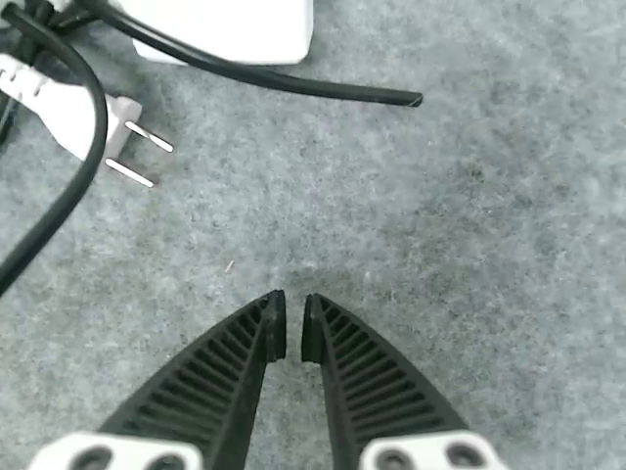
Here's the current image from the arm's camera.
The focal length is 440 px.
Prompt: 0.16 m: is point column 272, row 321 farther than that from the camera? (Y/N)
Response: N

Prompt: Depth of point column 528, row 61 from the viewer?
Response: 0.153 m

Prompt: Point column 375, row 286 is how far from the camera?
Response: 0.142 m

Prompt: distance from camera to point column 526, row 65?
Response: 0.152 m

Prompt: What is the distance between point column 302, row 235 and point column 528, row 61, measured point to point?
Response: 0.099 m

Prompt: How far is point column 302, row 235 from where the picture was taken?
Response: 0.141 m

Prompt: Is point column 39, row 222 less than 0.09 m away from where the picture was taken? (Y/N)
Response: N

